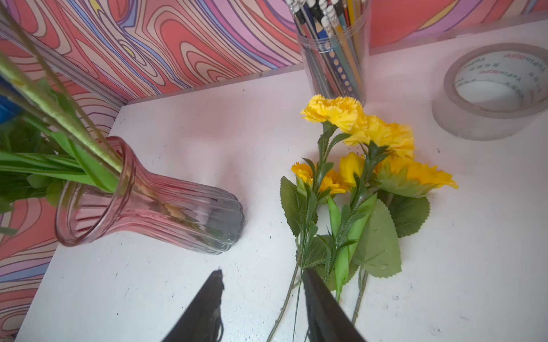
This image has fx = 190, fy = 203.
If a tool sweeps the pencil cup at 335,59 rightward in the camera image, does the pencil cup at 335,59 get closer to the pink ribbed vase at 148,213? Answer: no
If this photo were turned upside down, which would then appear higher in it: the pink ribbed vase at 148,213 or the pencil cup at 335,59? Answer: the pink ribbed vase
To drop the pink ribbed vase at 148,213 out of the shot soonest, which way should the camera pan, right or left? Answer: right
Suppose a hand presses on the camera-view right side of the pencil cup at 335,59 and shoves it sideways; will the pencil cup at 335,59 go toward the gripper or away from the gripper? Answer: toward the gripper
